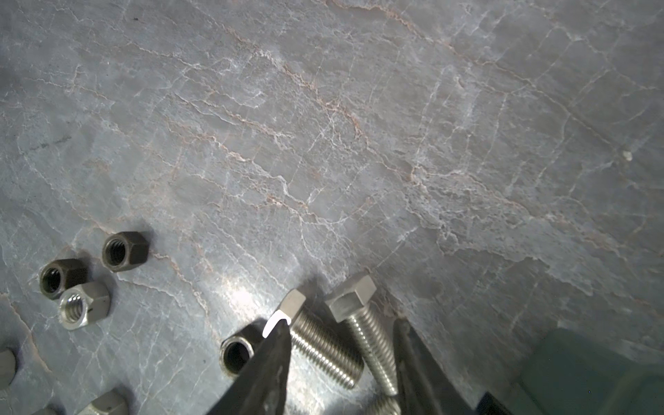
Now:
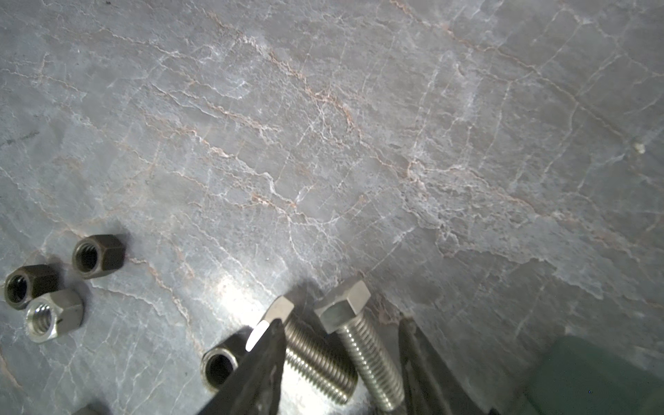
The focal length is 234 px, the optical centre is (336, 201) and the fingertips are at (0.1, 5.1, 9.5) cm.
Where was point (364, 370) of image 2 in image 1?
[369, 357]
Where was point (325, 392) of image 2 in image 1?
[334, 377]
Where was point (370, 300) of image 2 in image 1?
[375, 294]
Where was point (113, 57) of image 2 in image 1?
[140, 68]
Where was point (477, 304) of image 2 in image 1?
[475, 299]
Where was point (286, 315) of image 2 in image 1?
[298, 307]
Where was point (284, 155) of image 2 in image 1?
[296, 160]
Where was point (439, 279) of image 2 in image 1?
[439, 275]
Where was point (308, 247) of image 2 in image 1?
[318, 245]
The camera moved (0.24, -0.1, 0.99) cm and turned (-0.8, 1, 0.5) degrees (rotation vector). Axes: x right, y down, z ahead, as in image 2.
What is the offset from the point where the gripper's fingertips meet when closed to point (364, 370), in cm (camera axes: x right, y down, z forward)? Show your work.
Match in image 1: (369, 357)
Lens distortion: small
Without the rotation = (369, 357) rotated by (0.8, -1, -0.5) degrees = (366, 352)
Disparity in y = 352 - 370 = -18 px
Pixels from centre = 352 - 201 = 151 px
Depth = (focal length · move down - pixels from centre · move ahead) / disparity = (234 · (-0.1) - 151 · 0.99) / (-18) = (-23.4 - 149.49) / (-18) = -172.89 / (-18) = 9.6 cm
Right of the camera ≈ 1.1 cm
Down from the camera ≈ 6.4 cm
From the fingertips = (right, down, depth) - fingertips = (1.1, 6.4, 9.6) - (0.1, 5.1, 9.5) = (1.0, 1.3, 0.1) cm
Between the fingers? maybe
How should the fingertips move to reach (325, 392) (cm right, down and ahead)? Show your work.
Match in image 1: (334, 377)
Lens distortion: small
Without the rotation = (334, 377) rotated by (0.8, -1, -0.5) degrees = (331, 372)
Disparity in y = 372 - 392 = -20 px
Pixels from centre = 372 - 201 = 171 px
Depth = (focal length · move down - pixels from centre · move ahead) / disparity = (234 · (-0.1) - 171 · 0.99) / (-20) = (-23.4 - 169.29) / (-20) = -192.69 / (-20) = 9.6 cm
Right of the camera ≈ -0.5 cm
Down from the camera ≈ 7.3 cm
From the fingertips = (right, down, depth) - fingertips = (-0.5, 7.3, 9.6) - (0.1, 5.1, 9.5) = (-0.6, 2.2, 0.1) cm
Between the fingers? no
